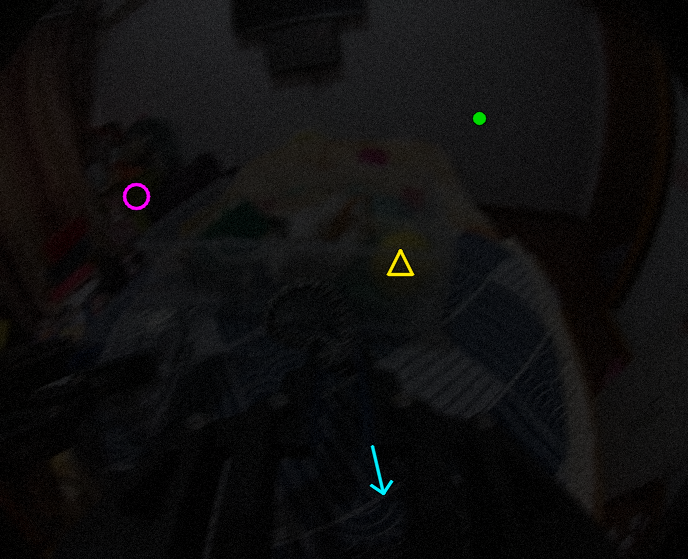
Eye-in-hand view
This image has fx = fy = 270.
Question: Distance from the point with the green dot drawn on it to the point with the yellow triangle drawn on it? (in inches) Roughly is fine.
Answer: Approximately 64 inches.

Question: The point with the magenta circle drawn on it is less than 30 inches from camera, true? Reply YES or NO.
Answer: NO.

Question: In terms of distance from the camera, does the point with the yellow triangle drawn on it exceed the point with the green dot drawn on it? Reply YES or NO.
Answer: NO.

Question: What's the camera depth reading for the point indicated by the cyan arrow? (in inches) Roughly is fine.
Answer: Approximately 4 inches.

